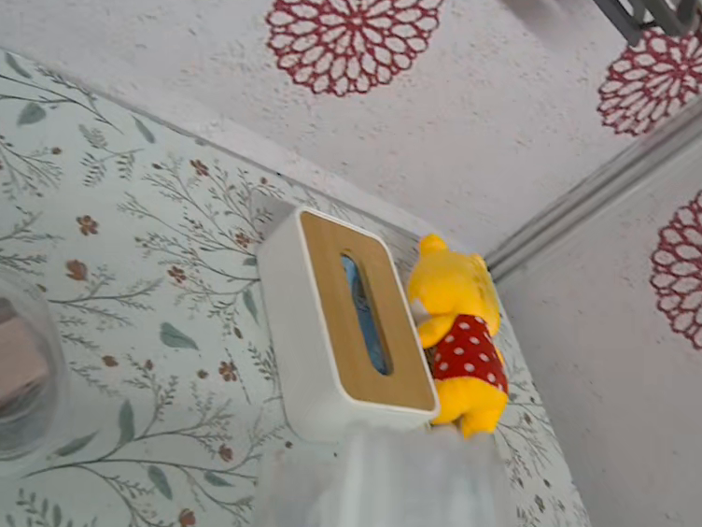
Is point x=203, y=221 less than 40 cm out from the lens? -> no
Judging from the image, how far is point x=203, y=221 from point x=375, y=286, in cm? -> Roughly 16.0 cm.
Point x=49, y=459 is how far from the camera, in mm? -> It's roughly 347 mm from the lens.
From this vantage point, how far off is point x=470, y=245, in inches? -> The camera is 36.1 in from point x=470, y=245.
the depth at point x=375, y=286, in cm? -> The depth is 56.7 cm.
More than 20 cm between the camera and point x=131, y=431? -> yes
